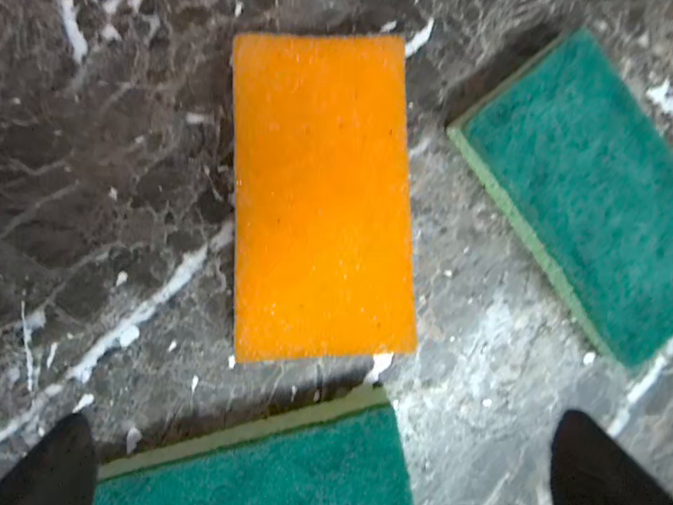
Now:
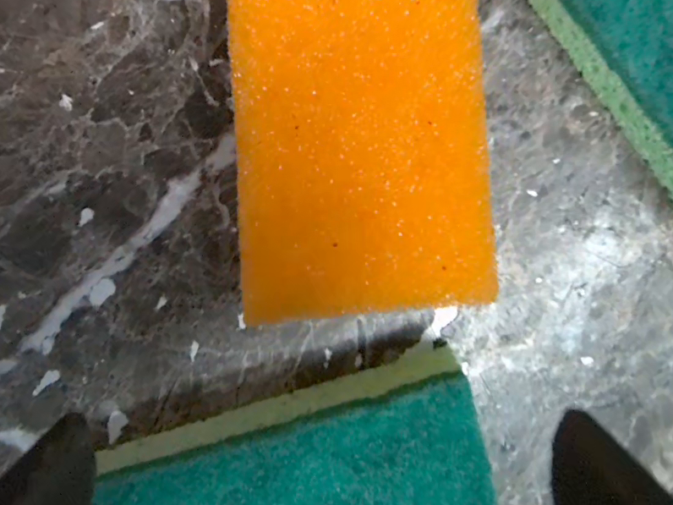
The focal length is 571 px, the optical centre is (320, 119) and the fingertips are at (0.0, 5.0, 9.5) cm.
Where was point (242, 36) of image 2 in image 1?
[243, 156]
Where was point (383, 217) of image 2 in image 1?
[337, 287]
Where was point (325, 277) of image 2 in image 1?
[294, 329]
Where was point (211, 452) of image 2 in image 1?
[206, 456]
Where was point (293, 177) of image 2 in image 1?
[275, 255]
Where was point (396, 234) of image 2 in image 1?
[345, 299]
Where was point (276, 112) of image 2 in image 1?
[264, 209]
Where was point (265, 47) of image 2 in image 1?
[258, 163]
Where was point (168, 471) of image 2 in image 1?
[174, 469]
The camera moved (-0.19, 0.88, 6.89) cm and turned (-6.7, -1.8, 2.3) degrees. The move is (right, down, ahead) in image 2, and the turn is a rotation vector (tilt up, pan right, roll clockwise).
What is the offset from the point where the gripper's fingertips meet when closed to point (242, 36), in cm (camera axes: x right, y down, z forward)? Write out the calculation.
Same point in image 1: (243, 156)
Lens distortion: small, but non-square pixels can throw off triangulation
Depth by eye ≈ 15.3 cm
Right of the camera = (x - centre x) · depth / focal length = (242 - 320) · 15.3 / 571 = -2.1 cm
Down from the camera = (y - centre y) · depth / focal length = (36 - 119) · 15.3 / 571 = -2.2 cm
From the fingertips = (right, down, depth) - fingertips = (-2.1, -2.2, 15.3) - (0.0, 5.0, 9.5) = (-2.1, -7.2, 5.8) cm
Between the fingers? no
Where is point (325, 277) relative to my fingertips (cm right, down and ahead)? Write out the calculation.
Same point in image 1: (294, 329)
Lens distortion: small, but non-square pixels can throw off triangulation
Depth by eye ≈ 15.3 cm
Right of the camera ≈ 0.1 cm
Down from the camera ≈ 4.0 cm
From the fingertips = (right, down, depth) - fingertips = (0.1, 4.0, 15.3) - (0.0, 5.0, 9.5) = (0.1, -1.0, 5.8) cm
Between the fingers? no
